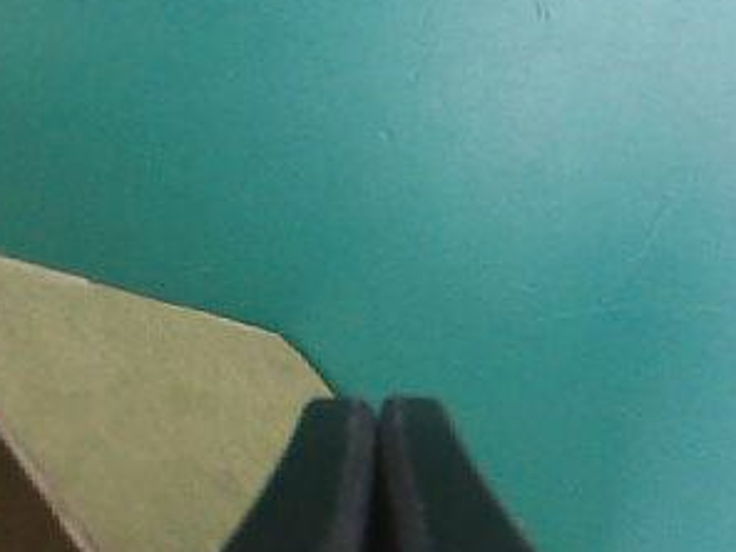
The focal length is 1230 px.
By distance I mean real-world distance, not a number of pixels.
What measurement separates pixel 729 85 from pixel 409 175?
0.077 m

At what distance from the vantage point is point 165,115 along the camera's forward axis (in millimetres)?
309

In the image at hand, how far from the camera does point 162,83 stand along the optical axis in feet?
1.012

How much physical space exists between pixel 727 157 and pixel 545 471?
8.5cm

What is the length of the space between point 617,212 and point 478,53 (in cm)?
5.0

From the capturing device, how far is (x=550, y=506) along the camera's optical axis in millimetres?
297

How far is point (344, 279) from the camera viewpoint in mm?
303

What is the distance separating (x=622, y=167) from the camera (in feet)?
0.937

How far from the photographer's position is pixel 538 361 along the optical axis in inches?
11.59

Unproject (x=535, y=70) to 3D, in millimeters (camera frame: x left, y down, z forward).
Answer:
(-40, -49, 288)

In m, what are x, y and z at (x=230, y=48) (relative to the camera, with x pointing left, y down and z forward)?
(0.035, -0.057, 0.304)

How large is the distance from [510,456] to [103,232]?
0.383 ft

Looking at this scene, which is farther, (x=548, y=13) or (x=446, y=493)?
(x=548, y=13)

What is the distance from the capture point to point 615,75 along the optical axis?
28.4 cm

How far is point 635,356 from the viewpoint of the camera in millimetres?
289

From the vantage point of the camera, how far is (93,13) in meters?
0.311

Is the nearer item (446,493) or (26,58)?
(446,493)

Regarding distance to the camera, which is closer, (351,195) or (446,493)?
(446,493)

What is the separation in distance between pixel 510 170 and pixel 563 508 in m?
0.080

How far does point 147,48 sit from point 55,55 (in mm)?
25

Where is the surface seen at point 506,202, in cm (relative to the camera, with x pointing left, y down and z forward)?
(-3.3, -1.8, 29.2)
